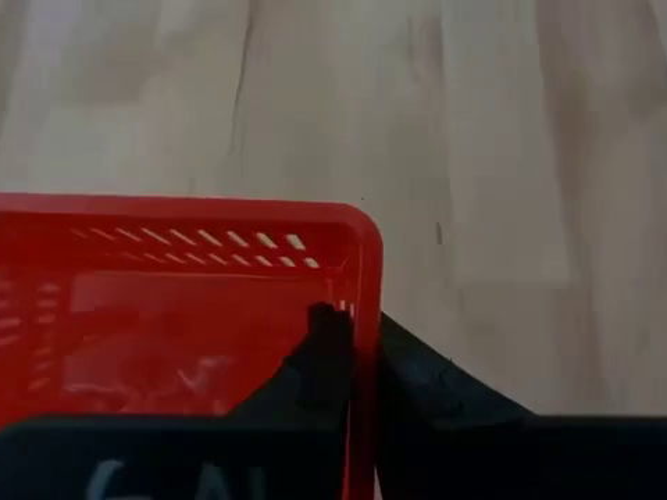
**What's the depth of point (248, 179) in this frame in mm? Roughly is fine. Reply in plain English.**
Its depth is about 196 mm.

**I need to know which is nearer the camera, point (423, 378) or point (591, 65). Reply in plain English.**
That's point (423, 378).

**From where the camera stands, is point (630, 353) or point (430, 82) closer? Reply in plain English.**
Pretty sure it's point (630, 353).

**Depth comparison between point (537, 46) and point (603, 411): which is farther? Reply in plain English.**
The farther one is point (537, 46).

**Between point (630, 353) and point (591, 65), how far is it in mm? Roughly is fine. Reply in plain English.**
Around 130 mm, point to point.

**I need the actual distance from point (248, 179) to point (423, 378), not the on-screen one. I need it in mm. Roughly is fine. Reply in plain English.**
The distance is about 145 mm.

